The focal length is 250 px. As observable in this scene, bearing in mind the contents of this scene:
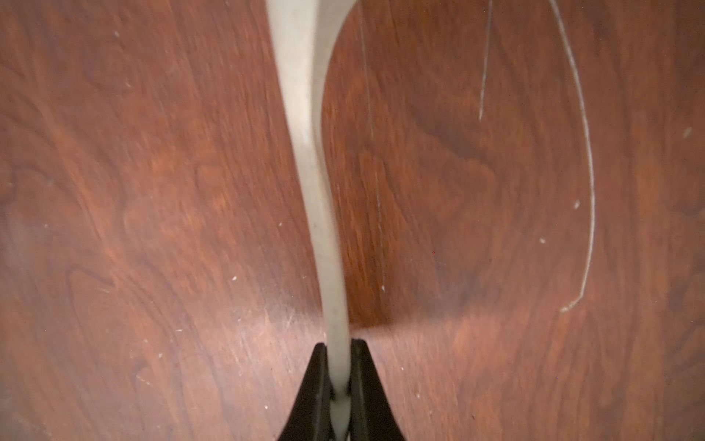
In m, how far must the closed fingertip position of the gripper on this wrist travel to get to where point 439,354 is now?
0.041

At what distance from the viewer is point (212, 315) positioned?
0.344 feet

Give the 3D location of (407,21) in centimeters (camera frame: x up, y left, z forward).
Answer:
(5.8, -2.1, 7.8)

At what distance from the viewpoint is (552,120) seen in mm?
83

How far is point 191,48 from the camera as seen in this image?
0.275ft

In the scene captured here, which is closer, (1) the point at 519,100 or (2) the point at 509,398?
(1) the point at 519,100

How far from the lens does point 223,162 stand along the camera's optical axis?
9.1 cm

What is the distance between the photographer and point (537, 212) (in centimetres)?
8.9

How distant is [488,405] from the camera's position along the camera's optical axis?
10.7 cm

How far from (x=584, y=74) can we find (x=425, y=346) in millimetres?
105

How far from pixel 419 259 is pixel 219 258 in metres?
0.079

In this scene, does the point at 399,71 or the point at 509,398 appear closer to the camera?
the point at 399,71

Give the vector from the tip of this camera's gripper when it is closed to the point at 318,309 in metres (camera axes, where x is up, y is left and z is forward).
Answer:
(0.016, 0.010, 0.005)

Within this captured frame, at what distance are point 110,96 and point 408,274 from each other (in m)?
0.125

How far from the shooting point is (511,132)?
0.276 ft

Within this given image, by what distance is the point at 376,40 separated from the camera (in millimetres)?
80

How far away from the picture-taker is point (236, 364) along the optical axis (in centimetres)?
10.9

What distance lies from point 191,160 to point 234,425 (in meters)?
0.114

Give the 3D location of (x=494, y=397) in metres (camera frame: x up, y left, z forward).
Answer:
(-0.072, -0.066, 0.106)

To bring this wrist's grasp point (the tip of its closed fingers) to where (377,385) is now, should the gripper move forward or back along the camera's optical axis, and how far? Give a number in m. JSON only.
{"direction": "back", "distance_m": 0.022}

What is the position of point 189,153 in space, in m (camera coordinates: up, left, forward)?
(0.022, 0.056, 0.091)

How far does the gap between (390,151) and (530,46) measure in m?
0.053

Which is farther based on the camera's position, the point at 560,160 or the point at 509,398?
the point at 509,398

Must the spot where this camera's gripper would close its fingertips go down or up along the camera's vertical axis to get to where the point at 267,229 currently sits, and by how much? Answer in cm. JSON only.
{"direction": "up", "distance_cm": 4.6}

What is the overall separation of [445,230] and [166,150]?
107 millimetres
